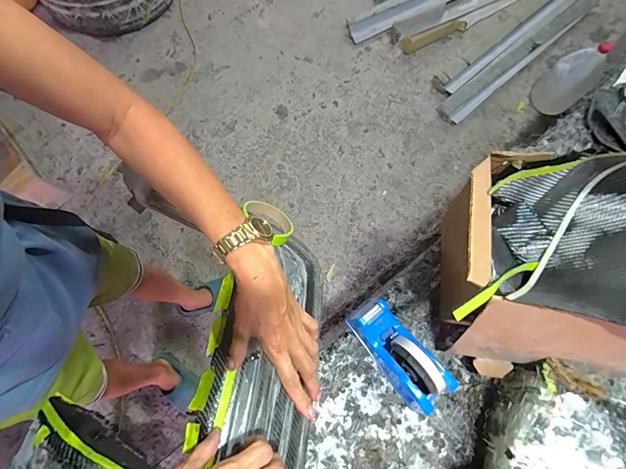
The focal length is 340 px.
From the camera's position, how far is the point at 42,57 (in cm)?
26.9

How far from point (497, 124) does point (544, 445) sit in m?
1.418

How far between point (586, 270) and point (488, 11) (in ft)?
6.126

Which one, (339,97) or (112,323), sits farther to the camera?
(339,97)

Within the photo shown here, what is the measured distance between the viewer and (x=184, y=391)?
3.704 feet

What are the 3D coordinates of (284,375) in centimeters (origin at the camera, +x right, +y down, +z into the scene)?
(-3.0, 15.0, 35.9)

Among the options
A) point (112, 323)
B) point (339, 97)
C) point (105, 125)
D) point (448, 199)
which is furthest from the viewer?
point (339, 97)

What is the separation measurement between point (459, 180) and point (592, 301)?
1163 millimetres

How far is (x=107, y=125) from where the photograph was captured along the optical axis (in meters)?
0.344

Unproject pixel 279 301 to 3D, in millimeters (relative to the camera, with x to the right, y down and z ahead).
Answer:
(-37, 73, 369)

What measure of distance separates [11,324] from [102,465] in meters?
0.199

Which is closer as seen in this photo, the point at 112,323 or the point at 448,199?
the point at 112,323

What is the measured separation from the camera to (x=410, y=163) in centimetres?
144.4

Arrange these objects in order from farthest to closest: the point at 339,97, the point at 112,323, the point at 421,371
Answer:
the point at 339,97
the point at 112,323
the point at 421,371

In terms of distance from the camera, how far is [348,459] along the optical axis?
47.9 centimetres

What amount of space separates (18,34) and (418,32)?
6.004ft

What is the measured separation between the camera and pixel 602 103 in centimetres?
63.2

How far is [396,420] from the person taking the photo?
497 mm

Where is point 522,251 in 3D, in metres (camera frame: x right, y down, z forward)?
(0.262, 0.022, 0.424)

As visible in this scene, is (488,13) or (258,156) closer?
(258,156)

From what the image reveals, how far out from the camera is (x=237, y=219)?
1.196 ft

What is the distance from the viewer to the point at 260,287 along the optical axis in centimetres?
35.6

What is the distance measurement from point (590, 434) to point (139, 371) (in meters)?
1.048
